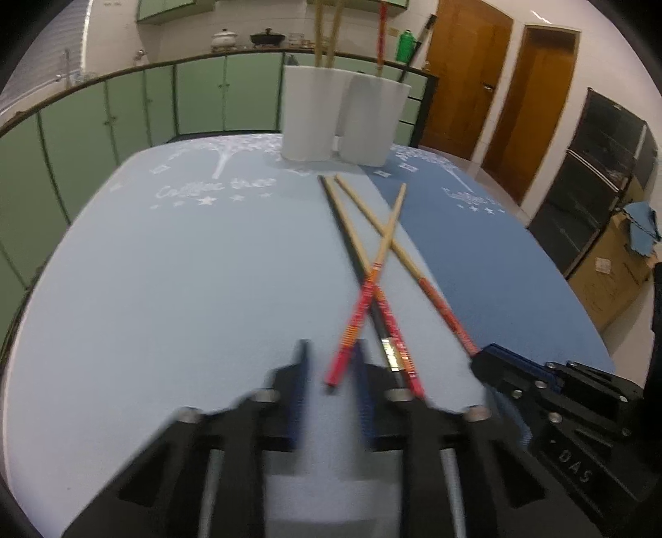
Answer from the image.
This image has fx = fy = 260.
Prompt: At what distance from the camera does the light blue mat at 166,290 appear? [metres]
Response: 0.140

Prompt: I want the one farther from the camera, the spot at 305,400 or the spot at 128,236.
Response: spot at 128,236

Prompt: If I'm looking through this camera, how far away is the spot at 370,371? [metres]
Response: 0.099

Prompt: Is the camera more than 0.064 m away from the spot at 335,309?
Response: Yes

